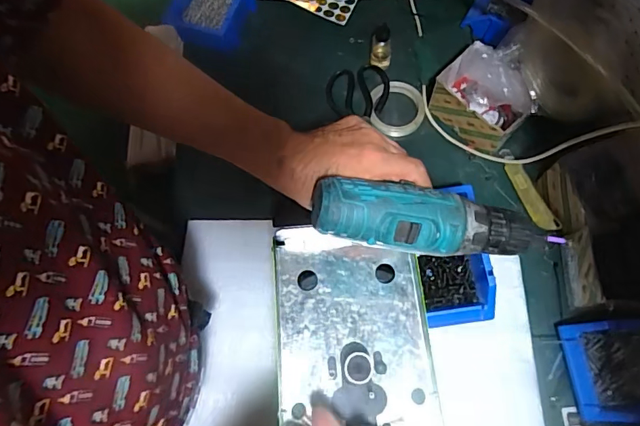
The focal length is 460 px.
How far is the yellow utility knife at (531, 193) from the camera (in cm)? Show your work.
Edge pixels: (506, 159), (551, 231)
Real size across the line of sight ≈ 13.2 cm
Size in pixels = sqrt((551 - 506)^2 + (231 - 159)^2) = 85 px
Depth = focal length * real size / size in pixels = 460 * 13.2 / 85 = 71.4 cm
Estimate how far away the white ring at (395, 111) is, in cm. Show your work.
Edge pixels: (397, 80), (397, 139)
Real size across the line of sight ≈ 10.0 cm
Size in pixels = 139 - 80 = 59 px
Depth = focal length * real size / size in pixels = 460 * 10.0 / 59 = 78.0 cm
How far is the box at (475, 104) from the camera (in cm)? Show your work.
Edge pixels: (512, 51), (443, 126)
Real size across the line of sight ≈ 16.0 cm
Size in pixels = sqrt((512 - 443)^2 + (126 - 51)^2) = 102 px
Depth = focal length * real size / size in pixels = 460 * 16.0 / 102 = 72.2 cm
